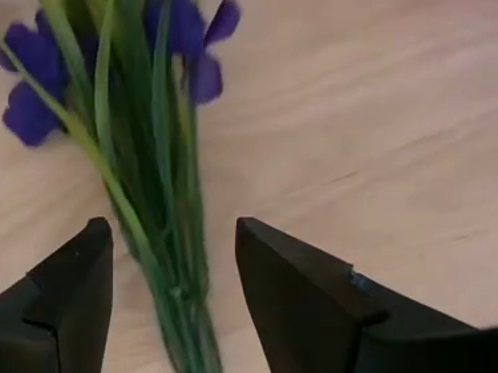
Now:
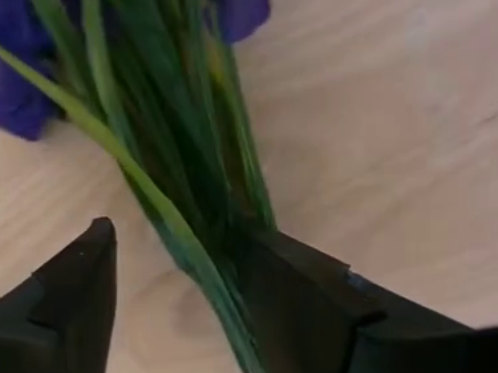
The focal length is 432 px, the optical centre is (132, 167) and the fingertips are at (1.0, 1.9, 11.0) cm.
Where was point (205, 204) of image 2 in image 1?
[158, 211]
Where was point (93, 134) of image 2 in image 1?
[85, 148]
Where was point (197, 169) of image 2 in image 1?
[156, 187]
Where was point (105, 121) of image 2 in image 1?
[97, 142]
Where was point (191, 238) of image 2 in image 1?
[142, 235]
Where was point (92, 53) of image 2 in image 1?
[97, 93]
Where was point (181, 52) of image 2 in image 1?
[172, 108]
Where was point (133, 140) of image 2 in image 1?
[114, 159]
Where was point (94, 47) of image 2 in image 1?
[100, 90]
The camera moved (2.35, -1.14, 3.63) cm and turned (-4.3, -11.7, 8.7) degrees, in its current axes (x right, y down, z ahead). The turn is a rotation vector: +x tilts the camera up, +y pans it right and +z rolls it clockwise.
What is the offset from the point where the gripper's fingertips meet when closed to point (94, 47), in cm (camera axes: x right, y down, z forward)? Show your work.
Same point in image 1: (100, 90)
Lens distortion: small
With the camera's turn undone = (100, 90) rotated by (4.3, 11.7, -8.7) degrees = (174, 55)
Disparity in x = 174 − 94 = 80 px
Pixels from centre = 174 − 132 = 42 px
Depth = (focal length × move right − pixels from centre × move ahead) / disparity = (432 × 2.35 − 42 × 3.63) / 80 = (1015.2 − 152.46) / 80 = 862.74 / 80 = 10.8 cm
Right of the camera = (x − centre x) × depth / focal length = (94 − 132) × 10.8 / 432 = -1.0 cm
Down from the camera = (y − centre y) × depth / focal length = (47 − 167) × 10.8 / 432 = -3.0 cm
From the fingertips = (right, down, depth) − fingertips = (-1.0, -3.0, 10.8) − (1.0, 1.9, 11.0) = (-2.0, -4.9, -0.2) cm
Is that point where the fingertips would close? no
